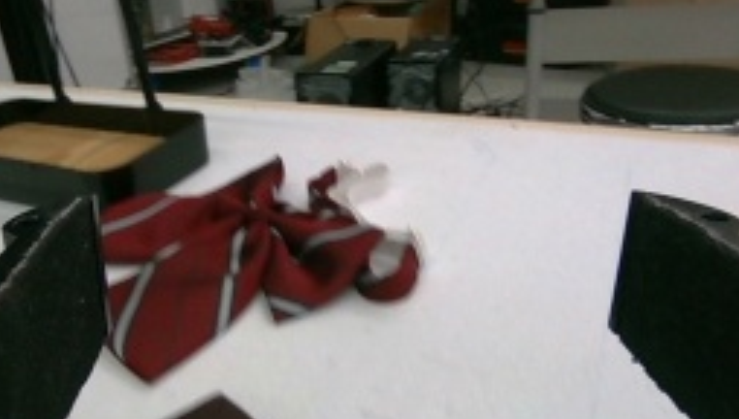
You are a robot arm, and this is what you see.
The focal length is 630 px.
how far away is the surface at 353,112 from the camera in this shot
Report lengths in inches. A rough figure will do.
I'd estimate 18 inches.
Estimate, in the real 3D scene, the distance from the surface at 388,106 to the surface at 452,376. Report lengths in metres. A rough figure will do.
Best guess: 1.67 metres.
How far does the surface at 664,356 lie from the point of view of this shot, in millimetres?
Somewhere near 95 millimetres.
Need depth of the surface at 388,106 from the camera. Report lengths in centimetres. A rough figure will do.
Roughly 185 centimetres.
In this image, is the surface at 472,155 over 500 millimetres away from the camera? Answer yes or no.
no
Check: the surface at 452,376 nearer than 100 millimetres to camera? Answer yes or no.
no
